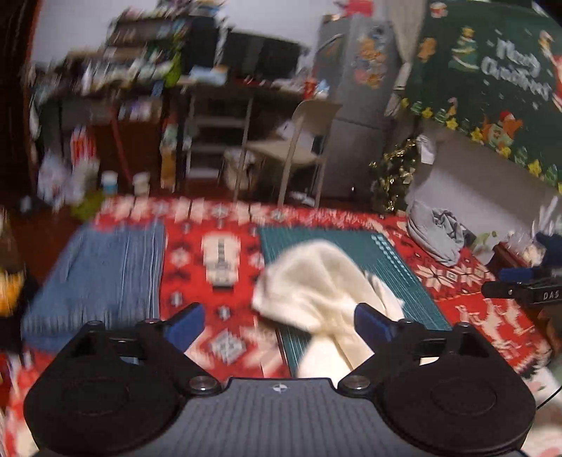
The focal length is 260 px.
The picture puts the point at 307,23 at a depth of one hundred fifty-one centimetres.
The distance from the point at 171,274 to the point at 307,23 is two hundred eighteen centimetres.
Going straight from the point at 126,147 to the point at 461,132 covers two hundred one centimetres.
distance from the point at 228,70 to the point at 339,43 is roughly seventy-eight centimetres
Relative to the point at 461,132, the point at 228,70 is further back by thirty-one centimetres.
